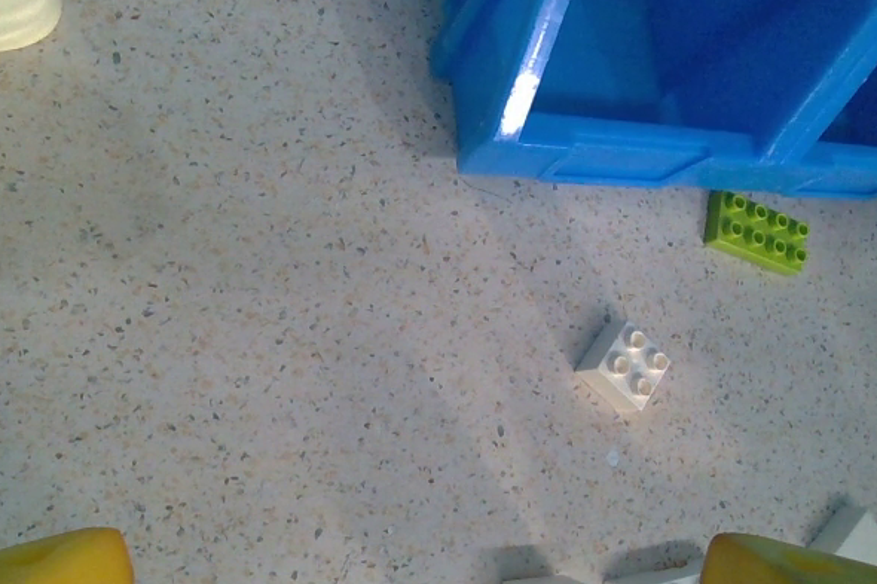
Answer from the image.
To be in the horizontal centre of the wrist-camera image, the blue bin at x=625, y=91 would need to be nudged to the left.
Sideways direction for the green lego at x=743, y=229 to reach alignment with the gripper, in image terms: left.
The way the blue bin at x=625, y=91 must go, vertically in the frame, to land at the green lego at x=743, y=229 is down.
